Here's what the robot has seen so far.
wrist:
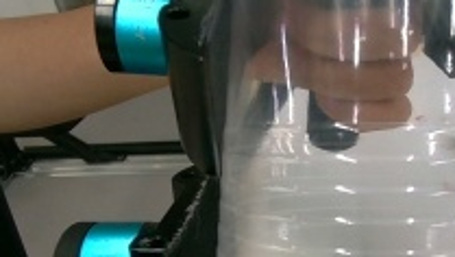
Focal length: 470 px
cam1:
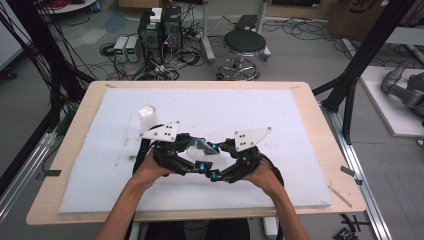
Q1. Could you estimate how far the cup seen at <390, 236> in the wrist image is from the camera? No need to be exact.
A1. About 3 in from the camera.

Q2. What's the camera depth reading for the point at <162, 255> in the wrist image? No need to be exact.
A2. Roughly 3 in.

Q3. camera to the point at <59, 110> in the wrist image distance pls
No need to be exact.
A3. 14 in.

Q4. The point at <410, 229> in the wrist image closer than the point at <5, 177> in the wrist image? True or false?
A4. True

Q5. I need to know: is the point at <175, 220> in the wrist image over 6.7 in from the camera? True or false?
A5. False

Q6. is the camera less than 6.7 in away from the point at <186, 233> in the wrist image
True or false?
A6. True

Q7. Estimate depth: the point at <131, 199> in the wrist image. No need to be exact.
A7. The camera is 63 in from the point at <131, 199> in the wrist image.

